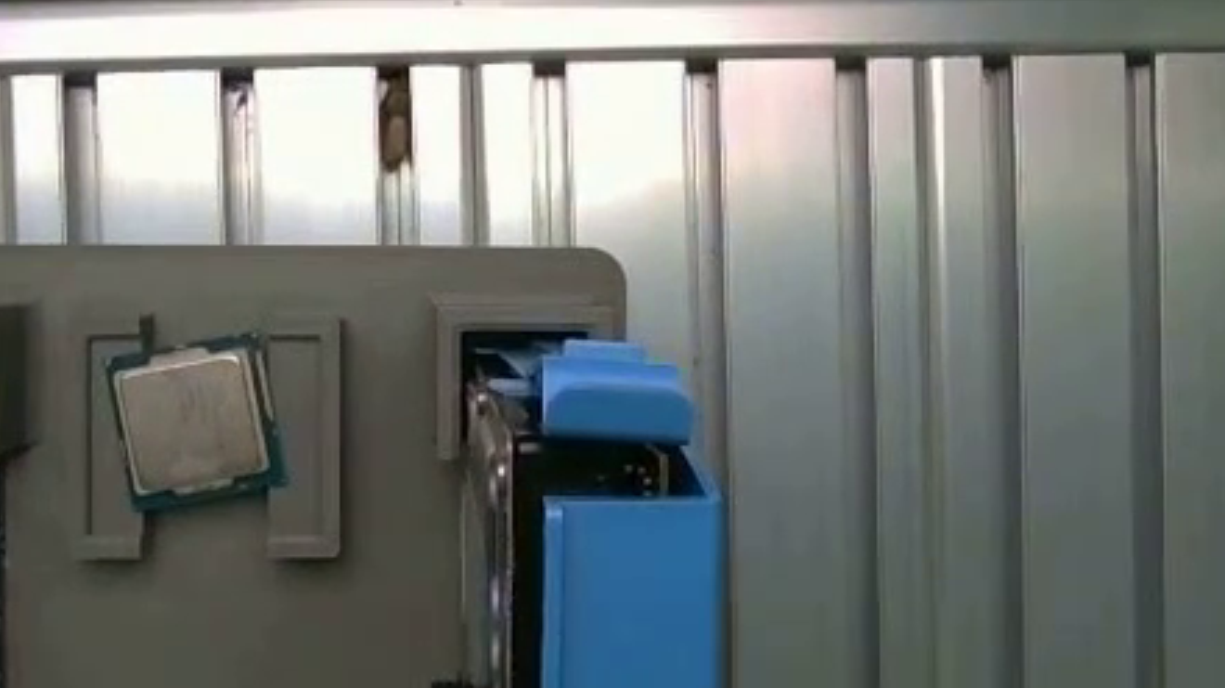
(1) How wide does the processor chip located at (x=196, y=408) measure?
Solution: Maybe 4 centimetres.
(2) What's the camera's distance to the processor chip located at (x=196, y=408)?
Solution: Roughly 26 centimetres from the viewpoint.
